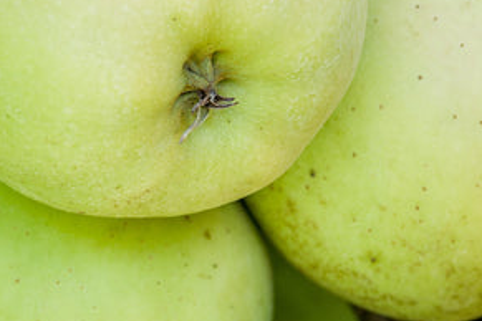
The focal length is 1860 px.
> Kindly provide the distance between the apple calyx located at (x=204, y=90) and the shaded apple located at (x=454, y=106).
About 46 millimeters
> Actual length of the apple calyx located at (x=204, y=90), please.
About 14 millimeters
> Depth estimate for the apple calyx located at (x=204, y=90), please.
About 287 millimeters
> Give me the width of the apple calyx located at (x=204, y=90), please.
About 8 millimeters
